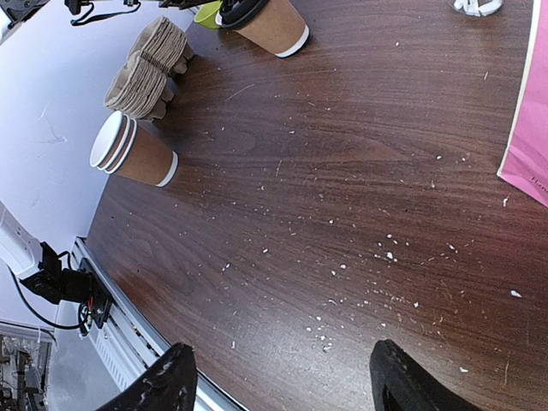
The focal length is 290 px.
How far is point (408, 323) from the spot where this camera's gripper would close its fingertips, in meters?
0.139

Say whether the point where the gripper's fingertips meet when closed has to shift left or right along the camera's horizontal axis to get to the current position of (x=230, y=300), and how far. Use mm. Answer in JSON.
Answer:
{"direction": "left", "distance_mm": 50}

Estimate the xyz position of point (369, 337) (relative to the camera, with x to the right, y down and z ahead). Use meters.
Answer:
(0.070, 0.103, 0.200)

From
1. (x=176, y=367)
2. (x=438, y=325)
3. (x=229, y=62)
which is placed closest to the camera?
(x=176, y=367)

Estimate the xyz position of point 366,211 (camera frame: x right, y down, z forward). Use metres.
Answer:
(0.074, 0.007, 0.237)

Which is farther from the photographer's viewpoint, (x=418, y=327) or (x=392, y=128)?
(x=392, y=128)

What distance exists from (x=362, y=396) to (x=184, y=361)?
0.562ft

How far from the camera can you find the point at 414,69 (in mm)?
251

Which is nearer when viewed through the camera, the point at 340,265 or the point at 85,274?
the point at 340,265

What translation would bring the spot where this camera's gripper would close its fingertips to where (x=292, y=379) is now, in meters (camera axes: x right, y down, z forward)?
(0.011, 0.098, 0.128)

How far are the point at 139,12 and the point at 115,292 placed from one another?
27.32 inches

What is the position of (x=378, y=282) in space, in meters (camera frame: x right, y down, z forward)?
(0.078, 0.061, 0.212)

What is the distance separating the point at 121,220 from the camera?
19.15 inches

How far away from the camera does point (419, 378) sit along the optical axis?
0.207 ft

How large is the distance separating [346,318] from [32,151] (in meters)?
0.716

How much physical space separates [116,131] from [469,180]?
392 millimetres

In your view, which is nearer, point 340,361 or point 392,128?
point 340,361

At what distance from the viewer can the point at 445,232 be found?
7.64 inches

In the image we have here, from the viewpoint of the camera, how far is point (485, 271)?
0.167 m

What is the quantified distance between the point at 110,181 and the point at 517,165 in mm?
691

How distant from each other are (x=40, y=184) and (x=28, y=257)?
0.942ft

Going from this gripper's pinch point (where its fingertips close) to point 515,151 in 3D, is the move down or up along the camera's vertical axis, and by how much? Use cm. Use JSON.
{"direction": "up", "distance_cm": 8.6}

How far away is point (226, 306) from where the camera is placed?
0.938ft

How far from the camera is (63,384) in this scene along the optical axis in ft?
1.548

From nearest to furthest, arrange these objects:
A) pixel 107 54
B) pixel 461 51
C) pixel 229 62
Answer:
pixel 461 51 → pixel 229 62 → pixel 107 54

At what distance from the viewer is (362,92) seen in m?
0.278

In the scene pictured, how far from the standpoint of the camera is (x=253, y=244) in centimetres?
29.3
